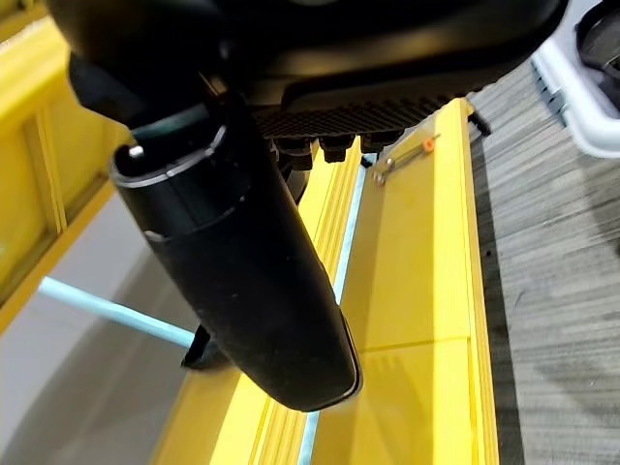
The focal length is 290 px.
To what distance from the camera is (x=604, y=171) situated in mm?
691

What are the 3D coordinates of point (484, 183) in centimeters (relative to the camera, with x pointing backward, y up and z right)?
(-97.0, 19.5, 58.1)

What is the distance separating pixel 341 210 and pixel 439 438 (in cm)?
42.5

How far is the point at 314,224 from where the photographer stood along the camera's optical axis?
1.331 ft

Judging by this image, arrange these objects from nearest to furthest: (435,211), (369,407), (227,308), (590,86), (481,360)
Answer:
(227,308) → (590,86) → (481,360) → (369,407) → (435,211)

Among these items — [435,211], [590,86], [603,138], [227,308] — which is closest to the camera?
[227,308]

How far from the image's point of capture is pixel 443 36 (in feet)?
0.134

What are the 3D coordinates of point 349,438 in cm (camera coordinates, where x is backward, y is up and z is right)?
(-63.8, -42.7, 8.7)

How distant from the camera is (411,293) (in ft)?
2.339

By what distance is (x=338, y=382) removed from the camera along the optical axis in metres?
0.082

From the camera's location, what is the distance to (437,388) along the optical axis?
0.548m

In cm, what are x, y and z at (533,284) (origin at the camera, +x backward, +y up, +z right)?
(-69.9, -10.0, 53.5)

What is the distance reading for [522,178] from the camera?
0.865m

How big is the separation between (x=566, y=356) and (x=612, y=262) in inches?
8.65

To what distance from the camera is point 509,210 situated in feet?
2.784

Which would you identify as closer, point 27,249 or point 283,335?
point 283,335

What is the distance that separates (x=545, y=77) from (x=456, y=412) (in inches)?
20.35

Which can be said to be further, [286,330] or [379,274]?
[379,274]

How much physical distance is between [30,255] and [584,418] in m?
0.910

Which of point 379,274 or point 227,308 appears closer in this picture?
point 227,308

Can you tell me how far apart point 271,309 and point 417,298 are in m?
0.690

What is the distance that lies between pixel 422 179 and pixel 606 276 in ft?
1.590

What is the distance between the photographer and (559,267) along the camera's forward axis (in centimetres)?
67.2
